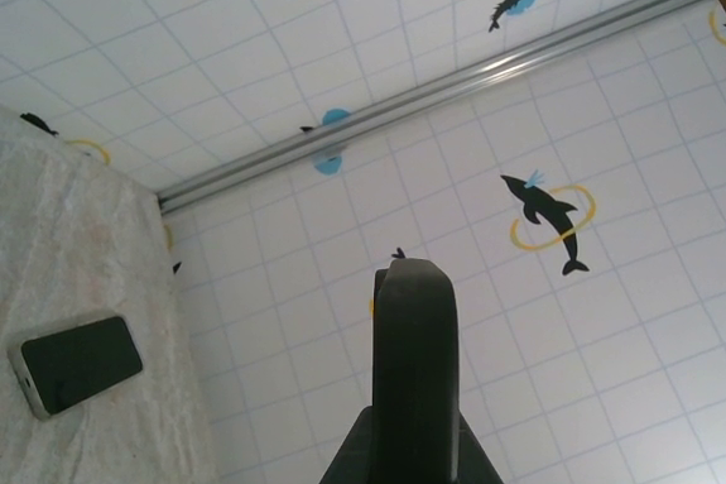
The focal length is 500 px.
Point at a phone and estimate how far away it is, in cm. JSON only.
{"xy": [68, 365], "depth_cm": 46.0}
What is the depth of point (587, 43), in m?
0.774
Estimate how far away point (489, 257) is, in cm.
74.6
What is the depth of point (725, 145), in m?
0.732
